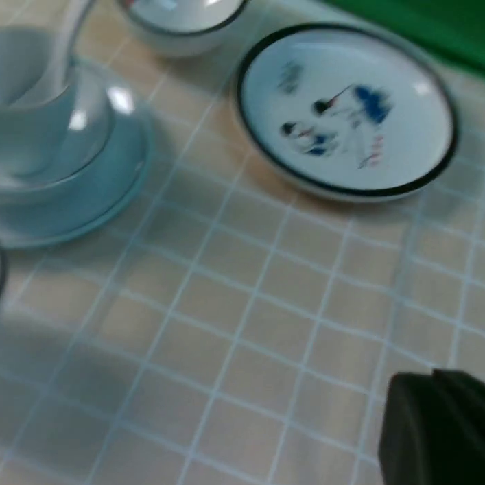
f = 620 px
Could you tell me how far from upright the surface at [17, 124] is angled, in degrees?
2 degrees

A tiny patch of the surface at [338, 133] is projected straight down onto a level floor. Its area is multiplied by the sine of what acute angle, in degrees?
89 degrees

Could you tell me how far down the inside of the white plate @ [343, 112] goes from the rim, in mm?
19mm

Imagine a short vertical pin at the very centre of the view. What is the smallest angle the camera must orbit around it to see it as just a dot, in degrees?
36 degrees

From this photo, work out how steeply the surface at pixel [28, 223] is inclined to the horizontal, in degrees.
6 degrees

